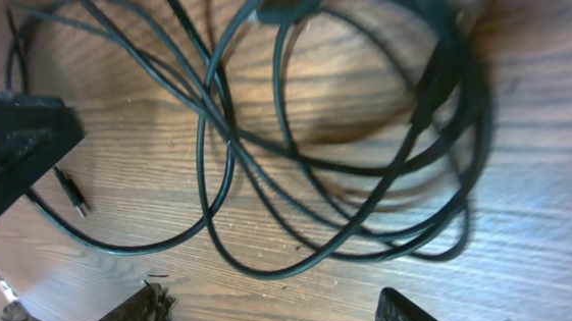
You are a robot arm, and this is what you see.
Lining my fingers up with the small plug at (x=68, y=184) takes a sideways move of 205 mm left.
Ignoring sideways offset, the small plug at (x=68, y=184) is ahead of the fingertips along the gripper's axis by 216 mm.
